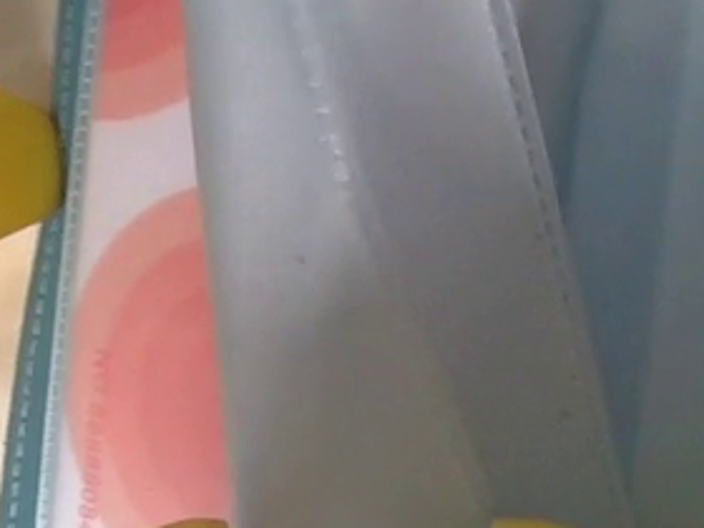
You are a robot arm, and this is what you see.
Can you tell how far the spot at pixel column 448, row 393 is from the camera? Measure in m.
about 0.104 m
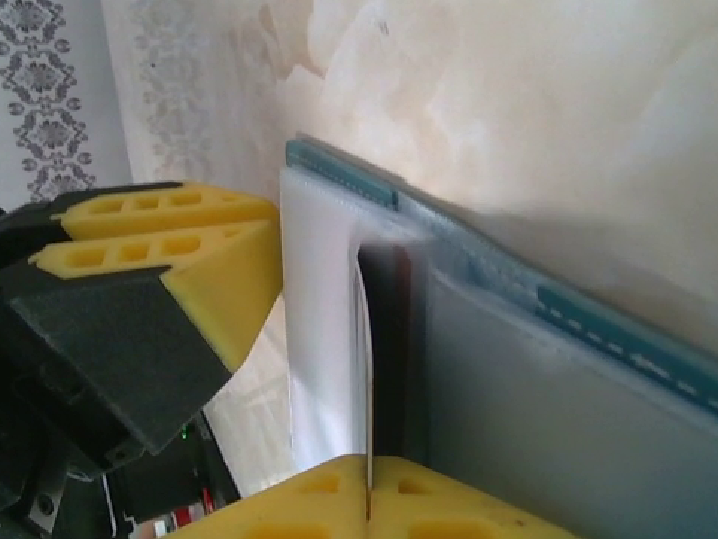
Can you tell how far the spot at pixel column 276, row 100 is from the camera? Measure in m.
about 0.168 m
